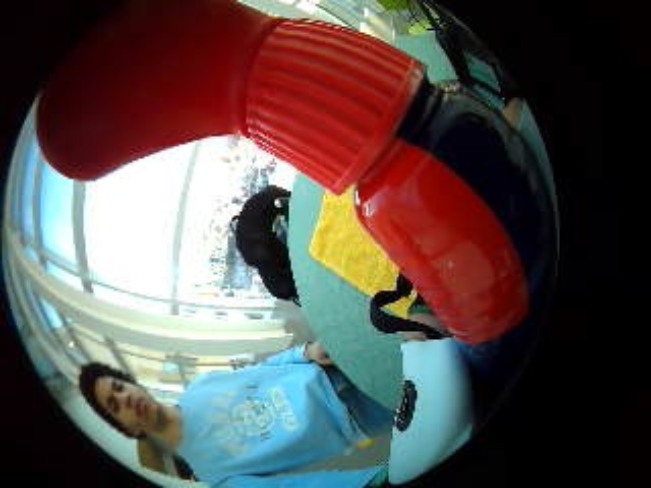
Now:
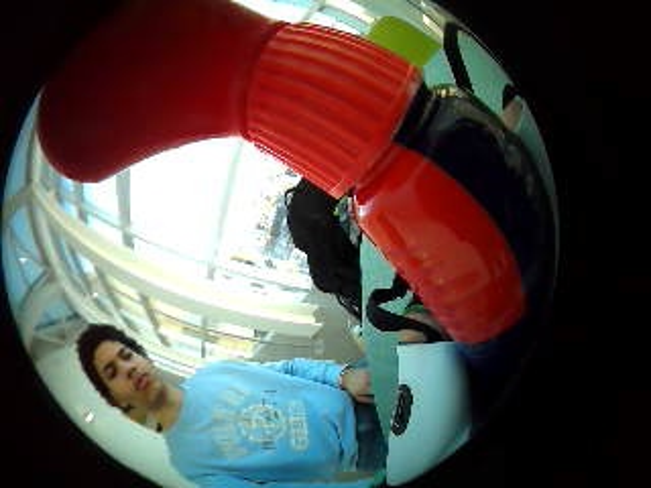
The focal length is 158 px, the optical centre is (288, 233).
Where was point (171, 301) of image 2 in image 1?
[141, 342]
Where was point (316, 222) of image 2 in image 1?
[259, 239]
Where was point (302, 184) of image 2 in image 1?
[247, 210]
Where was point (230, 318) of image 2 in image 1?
[203, 347]
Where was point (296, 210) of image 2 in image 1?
[246, 233]
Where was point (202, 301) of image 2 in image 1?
[171, 337]
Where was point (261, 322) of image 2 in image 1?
[234, 344]
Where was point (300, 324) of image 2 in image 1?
[272, 339]
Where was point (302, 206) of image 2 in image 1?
[246, 228]
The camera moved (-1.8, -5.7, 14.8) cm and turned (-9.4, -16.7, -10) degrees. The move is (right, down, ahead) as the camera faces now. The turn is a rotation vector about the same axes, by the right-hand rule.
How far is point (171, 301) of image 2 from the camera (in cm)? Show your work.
Match in image 1: (141, 342)
Lens distortion: too large to triangulate
Depth ≈ 107.1 cm
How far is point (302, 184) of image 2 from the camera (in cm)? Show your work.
Match in image 1: (247, 210)
Lens distortion: small
Without the rotation = (247, 210) rotated by (9.4, 16.7, 10) degrees = (300, 181)
Parallax in y = 181 − 184 = -3 px, too small to triangulate
Depth ≈ 60.6 cm
